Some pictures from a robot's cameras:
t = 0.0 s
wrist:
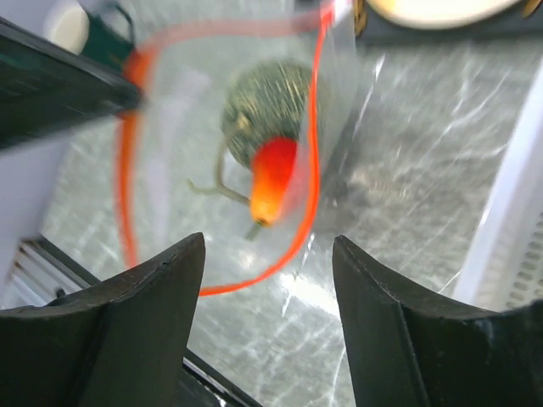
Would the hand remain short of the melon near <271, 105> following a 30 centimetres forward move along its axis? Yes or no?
no
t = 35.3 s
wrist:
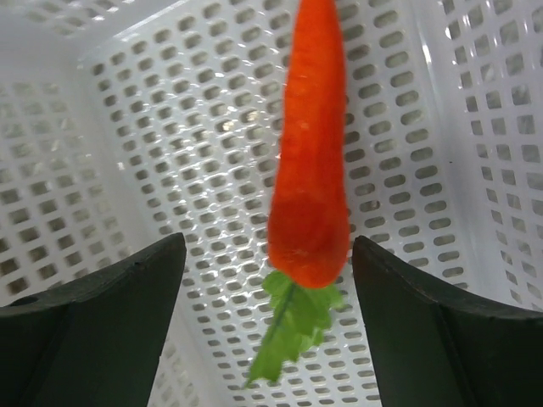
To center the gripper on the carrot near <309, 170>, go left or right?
right
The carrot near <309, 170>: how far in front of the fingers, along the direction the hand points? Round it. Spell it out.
two centimetres
